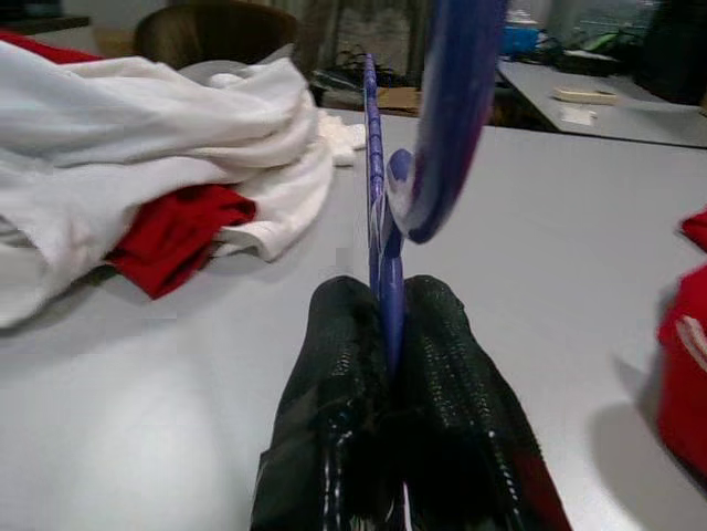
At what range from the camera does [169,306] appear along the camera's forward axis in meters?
0.289

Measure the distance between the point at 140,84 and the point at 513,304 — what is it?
323mm

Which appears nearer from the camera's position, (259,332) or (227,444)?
(227,444)

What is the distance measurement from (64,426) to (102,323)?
0.238 feet

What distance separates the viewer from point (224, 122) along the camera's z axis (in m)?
0.362

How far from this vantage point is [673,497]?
20.6 cm

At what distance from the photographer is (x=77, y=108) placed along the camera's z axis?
11.13 inches

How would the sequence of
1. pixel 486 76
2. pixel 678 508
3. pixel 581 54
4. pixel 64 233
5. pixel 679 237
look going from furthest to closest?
pixel 581 54
pixel 679 237
pixel 64 233
pixel 678 508
pixel 486 76

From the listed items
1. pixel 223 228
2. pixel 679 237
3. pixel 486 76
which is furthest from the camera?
pixel 679 237

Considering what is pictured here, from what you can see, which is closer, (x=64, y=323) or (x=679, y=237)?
(x=64, y=323)

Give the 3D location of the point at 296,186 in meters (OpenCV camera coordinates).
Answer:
(-0.050, -0.074, 0.407)

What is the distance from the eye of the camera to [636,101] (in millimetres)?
915

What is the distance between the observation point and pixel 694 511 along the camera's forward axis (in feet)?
0.662

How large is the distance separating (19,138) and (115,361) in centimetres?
14.7

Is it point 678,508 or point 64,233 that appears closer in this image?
point 678,508

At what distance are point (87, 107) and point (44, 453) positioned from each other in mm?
208

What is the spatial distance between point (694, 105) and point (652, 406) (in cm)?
96.6

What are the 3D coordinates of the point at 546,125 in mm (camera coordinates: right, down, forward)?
(338, -245, 756)

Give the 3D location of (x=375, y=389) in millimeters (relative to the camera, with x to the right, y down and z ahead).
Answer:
(3, 17, 63)

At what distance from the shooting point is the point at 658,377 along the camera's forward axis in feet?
0.878

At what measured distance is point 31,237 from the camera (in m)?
0.253

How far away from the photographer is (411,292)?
0.084 m

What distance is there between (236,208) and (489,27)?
1.077 feet
